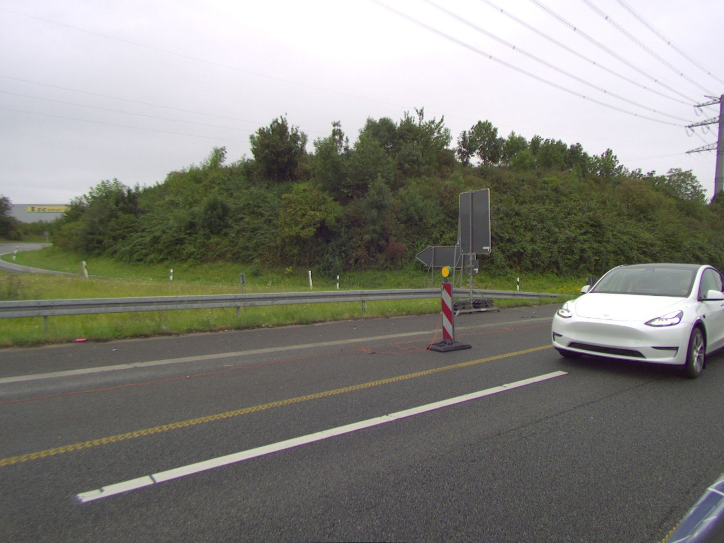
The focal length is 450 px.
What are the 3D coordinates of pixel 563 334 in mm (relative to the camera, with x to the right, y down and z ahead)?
(3226, 963, 7212)

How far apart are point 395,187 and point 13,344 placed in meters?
36.7

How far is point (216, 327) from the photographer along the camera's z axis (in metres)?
10.4

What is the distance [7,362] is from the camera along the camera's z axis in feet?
22.0

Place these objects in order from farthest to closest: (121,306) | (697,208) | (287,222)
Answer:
(697,208)
(287,222)
(121,306)

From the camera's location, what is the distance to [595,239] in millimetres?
39308

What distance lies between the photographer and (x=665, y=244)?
45.2 metres

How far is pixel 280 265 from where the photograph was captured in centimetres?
3488

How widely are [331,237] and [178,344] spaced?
89.9 feet

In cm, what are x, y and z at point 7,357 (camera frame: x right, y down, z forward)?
(-557, 130, 707)

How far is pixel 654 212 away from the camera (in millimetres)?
52616

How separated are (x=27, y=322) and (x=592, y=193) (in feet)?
188

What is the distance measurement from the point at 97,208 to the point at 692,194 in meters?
82.4

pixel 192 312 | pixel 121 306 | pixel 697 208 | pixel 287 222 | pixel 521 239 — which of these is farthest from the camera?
pixel 697 208

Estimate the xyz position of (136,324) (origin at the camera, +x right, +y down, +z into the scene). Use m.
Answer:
(-4.81, 1.09, 9.59)

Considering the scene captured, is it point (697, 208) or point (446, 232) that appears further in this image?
point (697, 208)

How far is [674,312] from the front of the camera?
6.25 meters

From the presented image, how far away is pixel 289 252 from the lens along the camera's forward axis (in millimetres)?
34561

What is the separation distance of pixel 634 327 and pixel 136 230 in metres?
43.7

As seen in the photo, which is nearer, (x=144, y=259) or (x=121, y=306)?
(x=121, y=306)

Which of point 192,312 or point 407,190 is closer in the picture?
point 192,312

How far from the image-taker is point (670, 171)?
72095mm

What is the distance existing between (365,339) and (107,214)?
43.2 m
